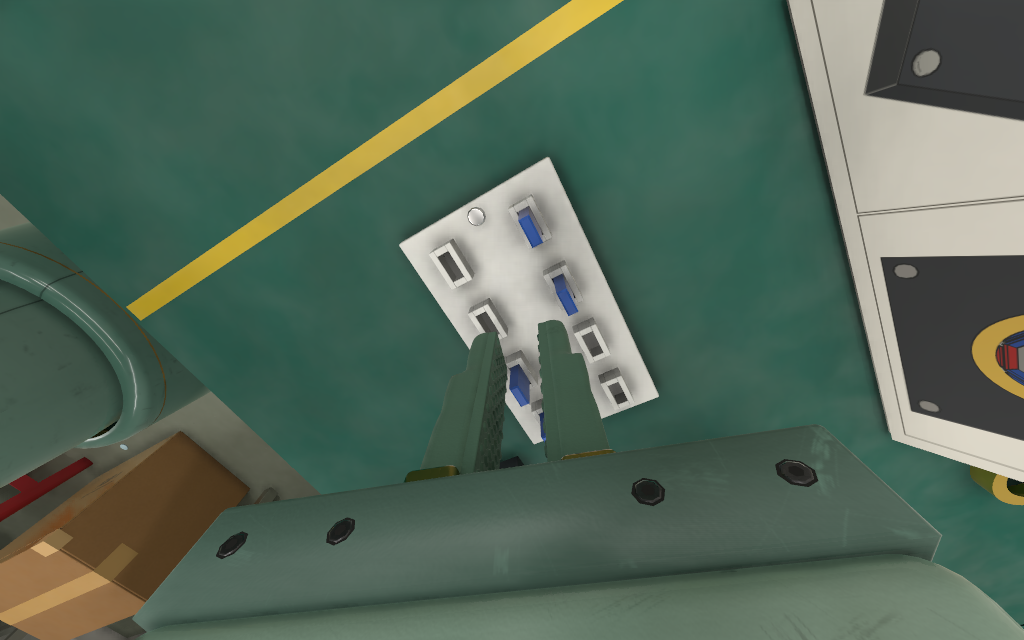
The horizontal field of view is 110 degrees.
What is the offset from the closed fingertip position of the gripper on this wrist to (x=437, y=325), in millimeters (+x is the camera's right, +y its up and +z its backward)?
(-48, 8, -58)

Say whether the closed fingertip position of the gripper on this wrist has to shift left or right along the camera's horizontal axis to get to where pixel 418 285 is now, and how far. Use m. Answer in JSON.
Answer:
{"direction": "left", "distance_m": 0.056}

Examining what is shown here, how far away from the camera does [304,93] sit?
0.162m

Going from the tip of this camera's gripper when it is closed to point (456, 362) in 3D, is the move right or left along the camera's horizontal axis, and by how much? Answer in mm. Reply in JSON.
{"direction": "left", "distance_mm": 38}

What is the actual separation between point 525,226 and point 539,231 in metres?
0.014

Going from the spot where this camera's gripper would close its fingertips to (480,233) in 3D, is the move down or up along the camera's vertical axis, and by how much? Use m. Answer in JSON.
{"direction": "up", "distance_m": 0.054}

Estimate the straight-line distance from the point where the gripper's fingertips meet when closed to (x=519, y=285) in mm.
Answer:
47

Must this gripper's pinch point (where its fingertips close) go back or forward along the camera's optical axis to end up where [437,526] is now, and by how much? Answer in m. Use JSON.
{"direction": "back", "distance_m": 0.095}

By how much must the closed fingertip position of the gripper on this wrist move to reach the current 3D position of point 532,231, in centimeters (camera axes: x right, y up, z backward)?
(0.4, 4.8, 0.3)

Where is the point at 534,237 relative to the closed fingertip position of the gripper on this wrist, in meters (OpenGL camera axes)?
(0.005, 0.046, 0.002)

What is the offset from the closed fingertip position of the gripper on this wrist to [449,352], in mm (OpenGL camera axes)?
(-42, -8, -65)

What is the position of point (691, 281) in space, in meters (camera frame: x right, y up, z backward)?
(0.096, 0.021, -0.193)

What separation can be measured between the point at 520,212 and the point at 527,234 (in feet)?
0.068

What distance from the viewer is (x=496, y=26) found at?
0.490ft

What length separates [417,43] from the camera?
15.3cm

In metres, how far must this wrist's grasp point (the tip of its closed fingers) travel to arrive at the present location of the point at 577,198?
0.080

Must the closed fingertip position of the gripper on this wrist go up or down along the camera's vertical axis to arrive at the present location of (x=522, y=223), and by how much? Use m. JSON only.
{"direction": "up", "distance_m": 0.051}

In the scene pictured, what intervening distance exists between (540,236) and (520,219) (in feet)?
0.038

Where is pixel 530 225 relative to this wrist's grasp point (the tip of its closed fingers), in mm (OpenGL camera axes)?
(3, 50, 4)

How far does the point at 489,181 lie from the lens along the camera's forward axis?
175mm
